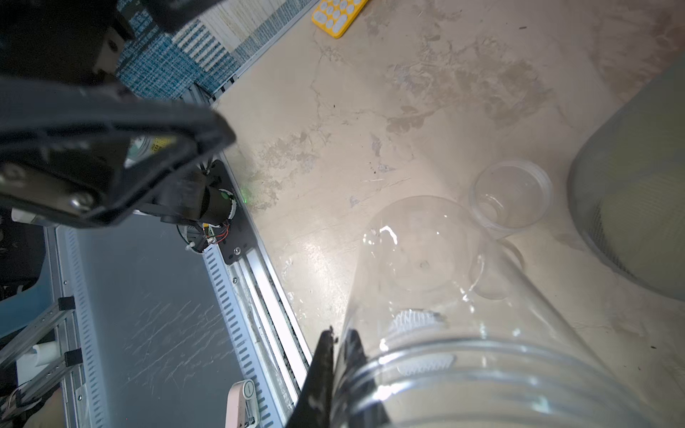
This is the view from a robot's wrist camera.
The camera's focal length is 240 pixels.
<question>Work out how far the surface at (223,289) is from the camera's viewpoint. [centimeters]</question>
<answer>About 44.7 cm.</answer>
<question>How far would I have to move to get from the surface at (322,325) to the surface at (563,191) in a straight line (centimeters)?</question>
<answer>About 37.0 cm.</answer>
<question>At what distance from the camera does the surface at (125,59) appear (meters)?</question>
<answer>About 0.479 m.</answer>
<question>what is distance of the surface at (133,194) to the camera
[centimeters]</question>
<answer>About 10.6 cm.</answer>
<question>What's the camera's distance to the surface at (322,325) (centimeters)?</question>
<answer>About 37.6 cm.</answer>
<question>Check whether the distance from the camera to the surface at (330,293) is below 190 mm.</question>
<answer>No.</answer>
